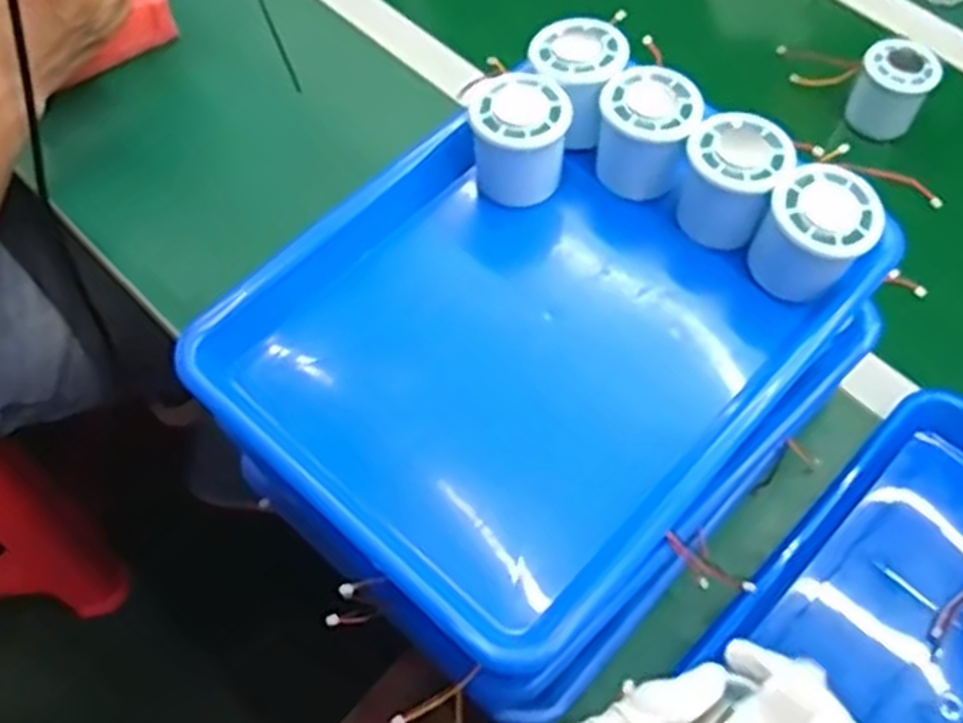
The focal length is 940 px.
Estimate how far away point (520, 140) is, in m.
0.532
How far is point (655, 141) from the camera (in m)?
0.533
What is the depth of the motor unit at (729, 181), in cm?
53.8
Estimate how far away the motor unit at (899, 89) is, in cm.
76.9
